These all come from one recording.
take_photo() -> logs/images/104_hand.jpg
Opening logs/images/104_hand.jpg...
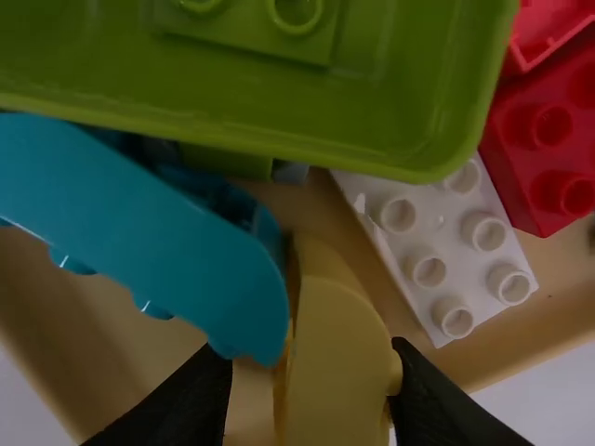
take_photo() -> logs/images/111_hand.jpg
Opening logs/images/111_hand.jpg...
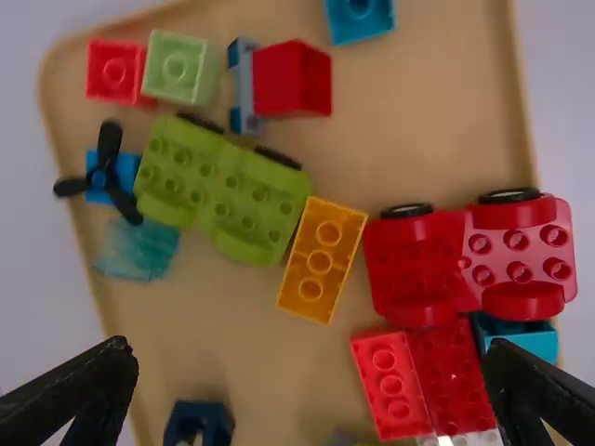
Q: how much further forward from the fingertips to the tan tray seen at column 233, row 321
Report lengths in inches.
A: Roughly 4.5 in.
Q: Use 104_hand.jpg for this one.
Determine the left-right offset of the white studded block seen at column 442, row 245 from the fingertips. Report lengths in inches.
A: 1.3 in to the right.
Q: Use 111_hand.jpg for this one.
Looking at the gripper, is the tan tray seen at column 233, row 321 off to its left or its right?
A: Left.
